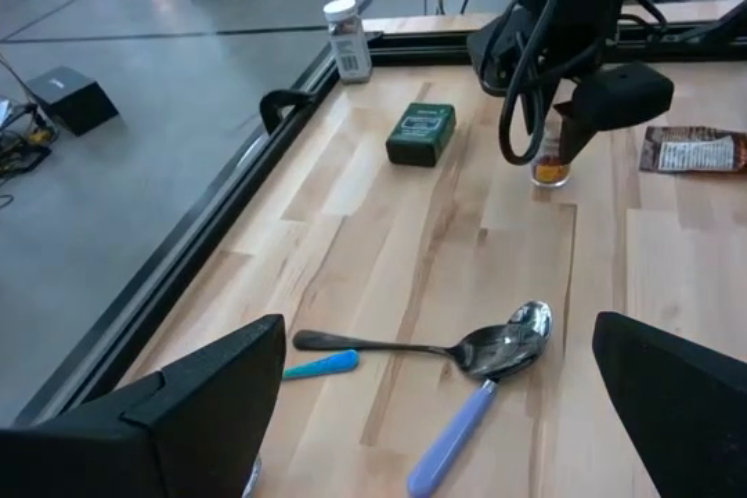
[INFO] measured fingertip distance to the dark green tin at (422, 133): 0.423 metres
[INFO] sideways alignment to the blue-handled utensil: 0.073 metres to the left
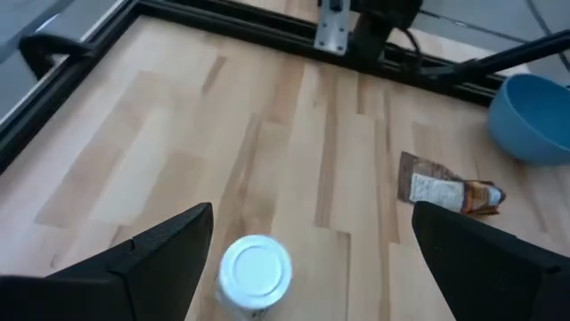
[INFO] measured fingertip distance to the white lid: 0.086 metres
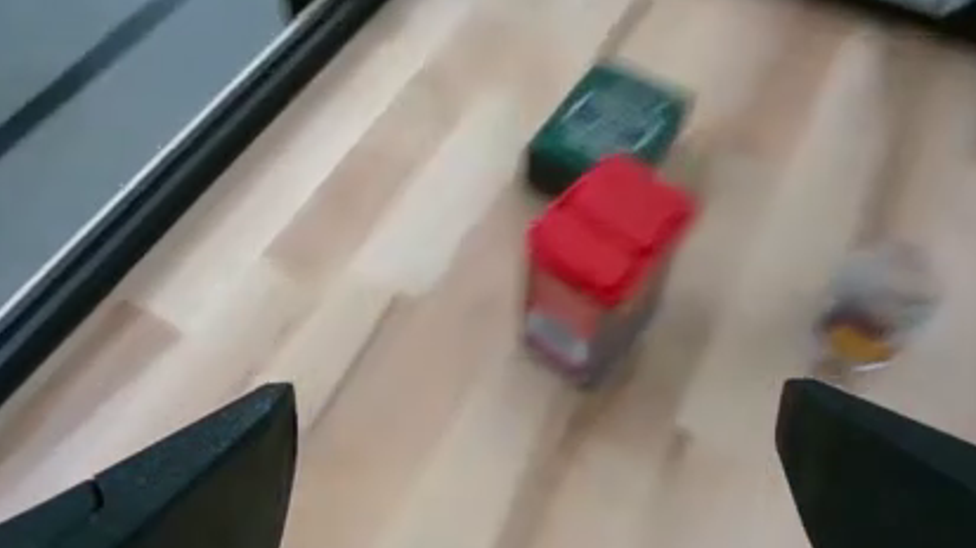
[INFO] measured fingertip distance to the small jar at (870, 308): 0.264 metres
